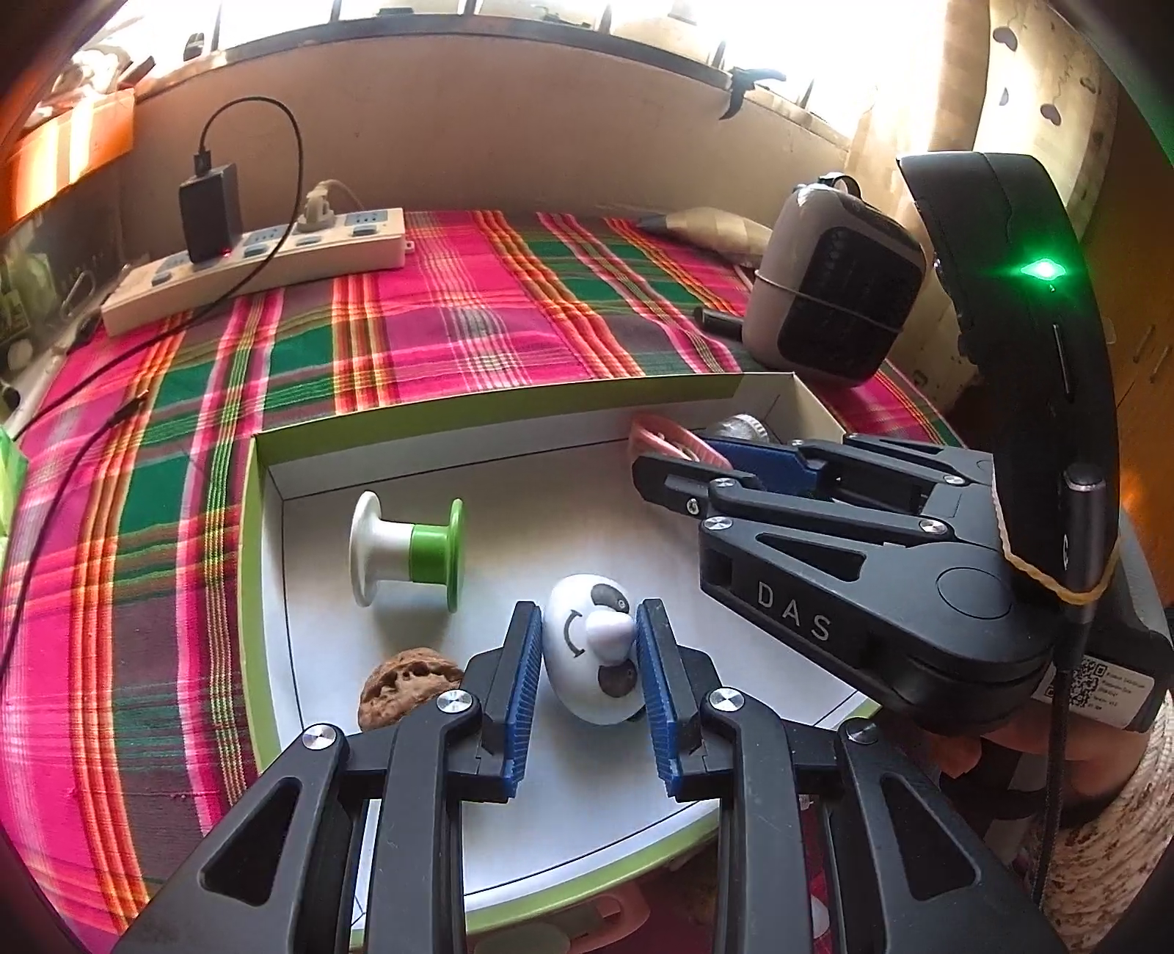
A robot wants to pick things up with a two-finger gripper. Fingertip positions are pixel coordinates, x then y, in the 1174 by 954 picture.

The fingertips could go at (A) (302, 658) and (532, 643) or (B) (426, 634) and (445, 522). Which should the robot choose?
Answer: B

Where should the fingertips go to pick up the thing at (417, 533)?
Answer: [[333, 575], [498, 580]]

